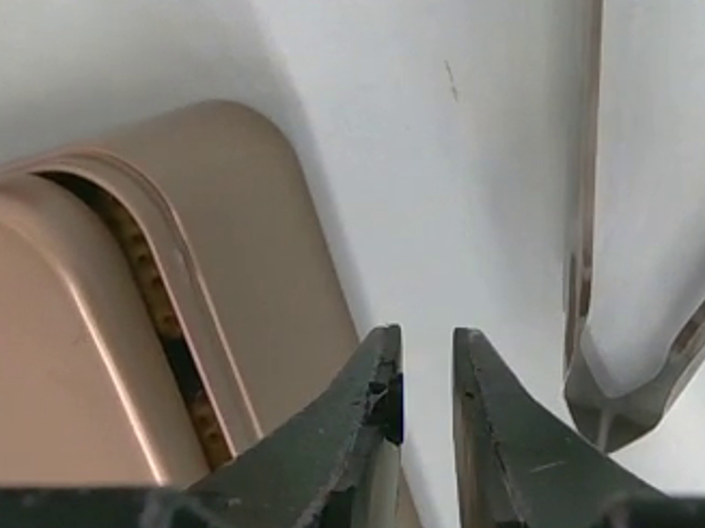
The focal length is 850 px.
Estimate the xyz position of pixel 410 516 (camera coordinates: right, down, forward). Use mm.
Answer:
(16, 69, 230)

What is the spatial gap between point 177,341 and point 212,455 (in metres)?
0.03

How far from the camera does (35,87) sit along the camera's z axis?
238 millimetres

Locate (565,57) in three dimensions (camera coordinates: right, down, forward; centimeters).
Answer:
(4.6, -4.5, 17.9)

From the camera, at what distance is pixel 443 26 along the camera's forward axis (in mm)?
188

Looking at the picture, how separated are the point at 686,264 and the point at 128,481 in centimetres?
12.7

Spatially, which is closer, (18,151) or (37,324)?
(37,324)

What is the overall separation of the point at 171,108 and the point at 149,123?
25 mm

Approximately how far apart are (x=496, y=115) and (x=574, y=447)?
0.370 ft

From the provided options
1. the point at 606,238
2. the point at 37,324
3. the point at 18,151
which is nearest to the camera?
the point at 37,324

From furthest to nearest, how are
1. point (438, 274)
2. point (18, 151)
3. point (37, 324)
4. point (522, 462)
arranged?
point (18, 151), point (438, 274), point (37, 324), point (522, 462)

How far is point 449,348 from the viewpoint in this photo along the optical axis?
214mm

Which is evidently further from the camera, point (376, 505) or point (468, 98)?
point (468, 98)

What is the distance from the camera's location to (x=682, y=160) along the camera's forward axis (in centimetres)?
17.6

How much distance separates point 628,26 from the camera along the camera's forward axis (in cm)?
17.2

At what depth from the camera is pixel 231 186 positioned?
185 mm

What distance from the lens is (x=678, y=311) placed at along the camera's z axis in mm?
187

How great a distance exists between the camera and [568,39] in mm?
178

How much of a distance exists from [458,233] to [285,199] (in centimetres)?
4.2

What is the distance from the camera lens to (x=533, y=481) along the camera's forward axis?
8.1 cm

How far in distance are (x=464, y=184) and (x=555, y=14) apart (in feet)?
0.14

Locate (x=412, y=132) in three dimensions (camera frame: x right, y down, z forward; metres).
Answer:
(0.015, -0.031, 0.199)

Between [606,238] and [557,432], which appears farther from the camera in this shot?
[606,238]
